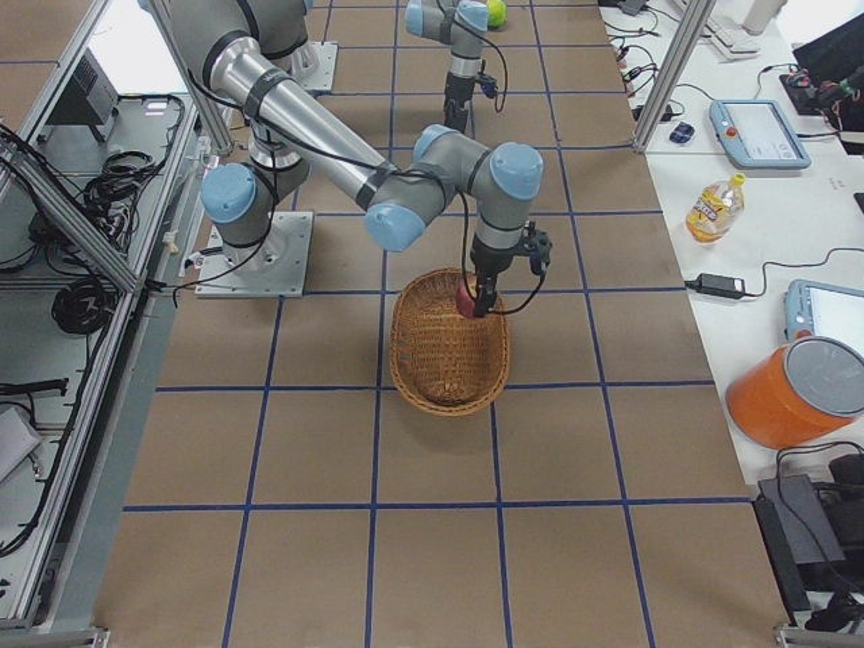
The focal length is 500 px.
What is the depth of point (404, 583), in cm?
87.9
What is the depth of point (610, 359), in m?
1.086
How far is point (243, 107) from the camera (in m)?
0.678
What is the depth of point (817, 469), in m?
1.044
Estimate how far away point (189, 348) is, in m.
1.107
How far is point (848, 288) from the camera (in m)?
1.233
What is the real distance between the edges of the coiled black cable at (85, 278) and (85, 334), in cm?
23.6
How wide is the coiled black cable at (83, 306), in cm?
24.9
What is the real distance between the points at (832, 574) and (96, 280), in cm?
234.2
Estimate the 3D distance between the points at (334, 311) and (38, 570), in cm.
127.4
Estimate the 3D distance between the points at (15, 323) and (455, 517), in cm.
190.5
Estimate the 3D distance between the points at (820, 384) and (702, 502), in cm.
30.6
